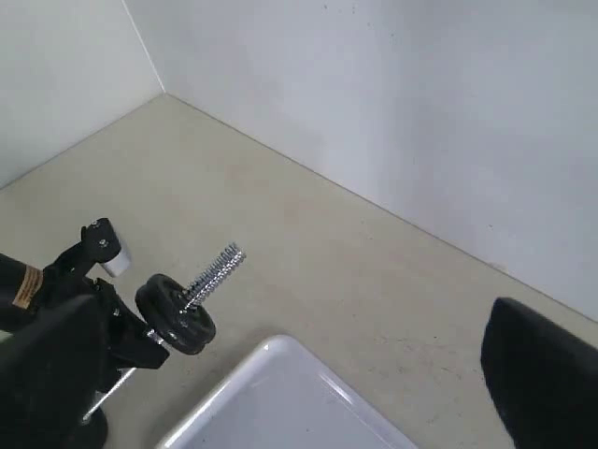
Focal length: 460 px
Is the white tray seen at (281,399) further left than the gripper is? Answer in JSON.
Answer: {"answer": true}
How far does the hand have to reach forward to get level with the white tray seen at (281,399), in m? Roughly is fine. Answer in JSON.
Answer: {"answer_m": 0.29}
